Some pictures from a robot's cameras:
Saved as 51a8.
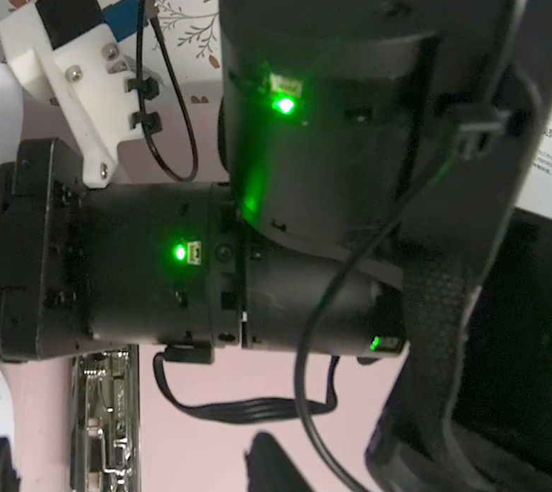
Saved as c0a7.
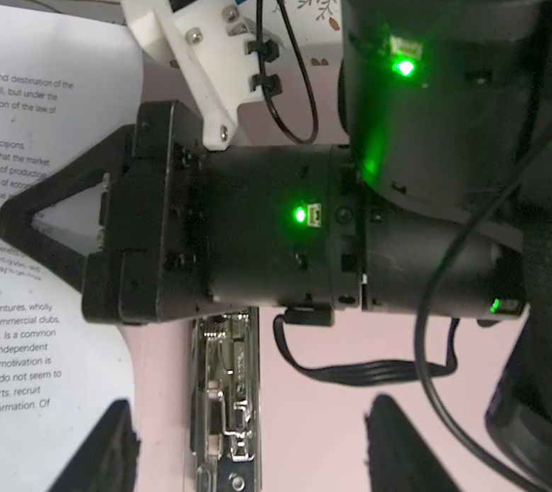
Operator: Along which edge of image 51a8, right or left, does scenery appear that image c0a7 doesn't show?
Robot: right
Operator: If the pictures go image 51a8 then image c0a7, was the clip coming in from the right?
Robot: no
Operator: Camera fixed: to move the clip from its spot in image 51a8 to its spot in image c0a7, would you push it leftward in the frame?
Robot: no
